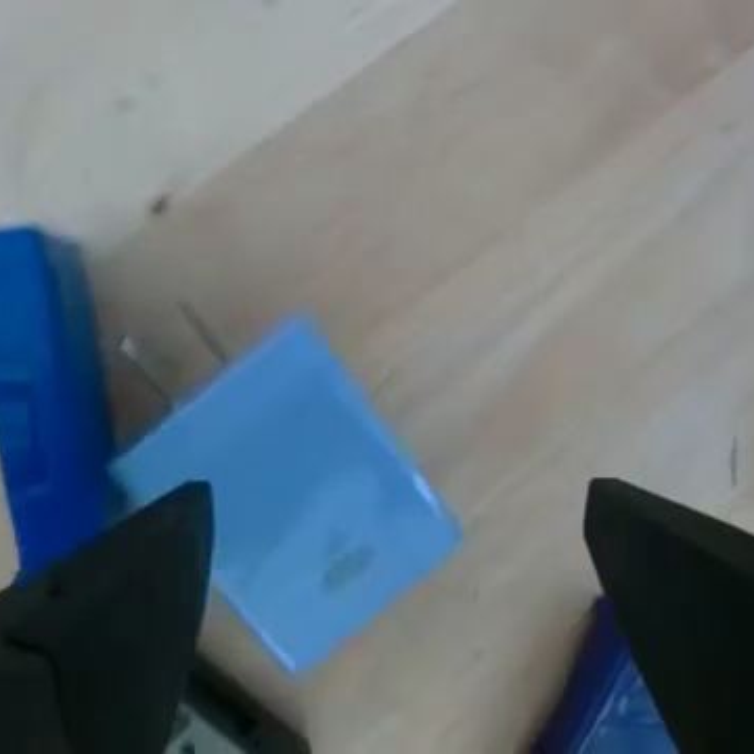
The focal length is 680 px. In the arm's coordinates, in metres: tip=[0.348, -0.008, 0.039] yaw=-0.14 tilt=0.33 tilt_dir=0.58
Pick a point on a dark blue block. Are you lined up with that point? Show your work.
Dark blue block: at (26, 422)
Where the gripper would land: (370, 479)
Error right in the image ~ -0.056 m
Error up in the image ~ 0.015 m
Image right, in the arm's axes = (cos(yaw), sin(yaw)) = (cos(-0.14), sin(-0.14)) = (0.990, -0.140)
Image up, in the arm's axes = (-sin(yaw), cos(yaw)) = (0.140, 0.990)
Move = error right * image right + error up * image up = -0.056 * (0.990, -0.140) + 0.015 * (0.140, 0.990) = (-0.053, 0.023) m
Target = tip + move = (0.348, -0.008) + (-0.053, 0.023) = (0.295, 0.015) m
Distance to move = sqrt((-0.053)**2 + 0.023**2) = 0.058 m
Lined up (within 0.02 m)? 0.058 >= 0.02, so no
